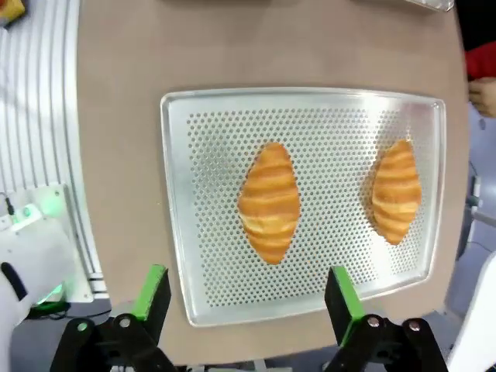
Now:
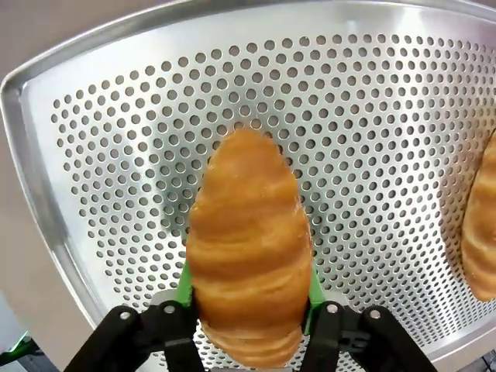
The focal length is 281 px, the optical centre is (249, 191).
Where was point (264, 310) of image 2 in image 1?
[283, 202]
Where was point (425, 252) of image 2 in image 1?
[351, 209]
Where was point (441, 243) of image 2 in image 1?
[360, 206]
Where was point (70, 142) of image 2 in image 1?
[195, 134]
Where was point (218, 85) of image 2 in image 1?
[266, 123]
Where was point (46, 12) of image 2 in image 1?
[190, 69]
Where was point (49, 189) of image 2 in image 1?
[175, 155]
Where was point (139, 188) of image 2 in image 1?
[226, 160]
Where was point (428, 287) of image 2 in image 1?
[357, 233]
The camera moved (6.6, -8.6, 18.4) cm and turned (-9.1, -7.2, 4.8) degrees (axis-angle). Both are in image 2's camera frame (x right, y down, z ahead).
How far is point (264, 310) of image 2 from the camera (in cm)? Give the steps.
Same point in image 1: (283, 202)
Lens distortion: too large to triangulate
Depth by eye ≈ 10.4 cm
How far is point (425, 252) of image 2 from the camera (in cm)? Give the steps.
Same point in image 1: (351, 209)
Lens distortion: too large to triangulate
Depth by eye ≈ 16.1 cm
